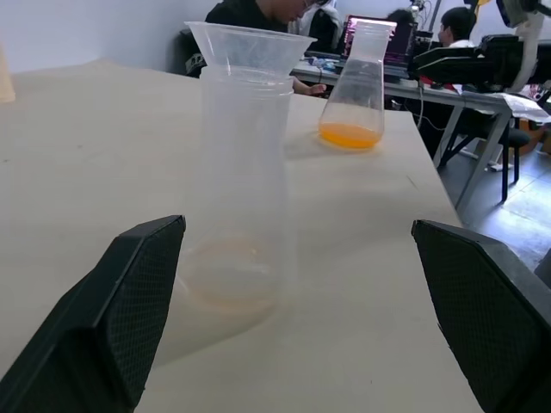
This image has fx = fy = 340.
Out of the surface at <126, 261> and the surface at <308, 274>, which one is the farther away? The surface at <308, 274>, by depth.
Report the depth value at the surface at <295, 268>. The depth is 22.5 cm.
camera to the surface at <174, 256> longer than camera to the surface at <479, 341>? Yes.
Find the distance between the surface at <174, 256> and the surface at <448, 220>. I'd say 30.4 cm.
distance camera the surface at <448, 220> Estimated at 32.5 cm.
